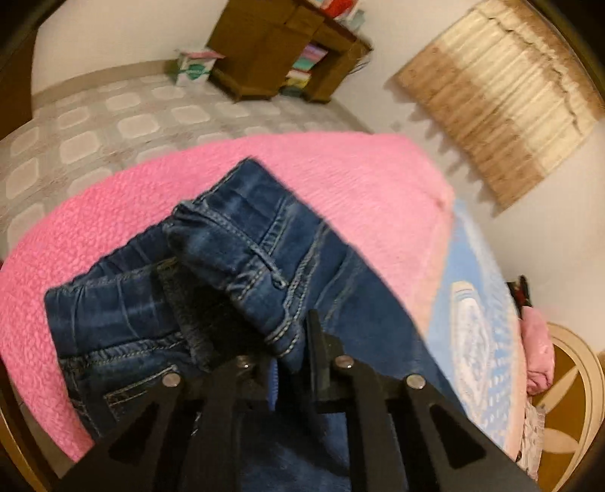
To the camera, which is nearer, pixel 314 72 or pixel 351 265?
pixel 351 265

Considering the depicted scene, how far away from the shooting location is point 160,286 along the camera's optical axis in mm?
116

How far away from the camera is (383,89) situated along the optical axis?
150.1 centimetres

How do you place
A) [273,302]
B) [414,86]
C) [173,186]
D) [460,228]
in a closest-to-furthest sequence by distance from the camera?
1. [273,302]
2. [173,186]
3. [460,228]
4. [414,86]

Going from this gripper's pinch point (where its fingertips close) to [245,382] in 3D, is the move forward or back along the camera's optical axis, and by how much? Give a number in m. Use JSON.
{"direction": "back", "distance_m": 0.061}

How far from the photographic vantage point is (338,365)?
0.074 metres

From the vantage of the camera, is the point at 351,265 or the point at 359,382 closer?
the point at 359,382

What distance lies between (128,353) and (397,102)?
7.207 feet

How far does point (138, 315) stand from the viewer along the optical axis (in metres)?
0.102

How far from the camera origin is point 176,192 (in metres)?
0.168

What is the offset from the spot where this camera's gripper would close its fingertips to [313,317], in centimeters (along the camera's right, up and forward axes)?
(0.9, 0.7, -2.5)

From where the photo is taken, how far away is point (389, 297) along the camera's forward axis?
0.199m

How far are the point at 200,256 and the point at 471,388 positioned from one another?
1.599 feet

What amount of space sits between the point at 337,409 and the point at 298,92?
80.09 inches

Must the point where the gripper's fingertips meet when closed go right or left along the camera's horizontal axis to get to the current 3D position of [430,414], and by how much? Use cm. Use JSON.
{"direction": "right", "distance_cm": 4.0}

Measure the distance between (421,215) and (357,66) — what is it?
1989mm

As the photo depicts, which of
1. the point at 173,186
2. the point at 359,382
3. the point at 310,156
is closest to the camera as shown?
the point at 359,382

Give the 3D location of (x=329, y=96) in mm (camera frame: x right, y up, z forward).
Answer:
(309, 1484, 1729)

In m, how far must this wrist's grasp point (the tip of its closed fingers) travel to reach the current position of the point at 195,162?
0.170

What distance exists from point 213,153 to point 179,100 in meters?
1.092

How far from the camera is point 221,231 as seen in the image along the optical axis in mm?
104

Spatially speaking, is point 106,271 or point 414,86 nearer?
point 106,271

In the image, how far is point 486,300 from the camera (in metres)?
0.532

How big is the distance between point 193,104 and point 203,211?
3.974 ft

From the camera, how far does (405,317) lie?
7.89 inches

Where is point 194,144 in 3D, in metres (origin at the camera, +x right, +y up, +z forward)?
(-0.417, 0.471, 0.803)

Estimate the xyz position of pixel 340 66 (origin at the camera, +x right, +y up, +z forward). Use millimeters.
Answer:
(357, 1535, 1353)
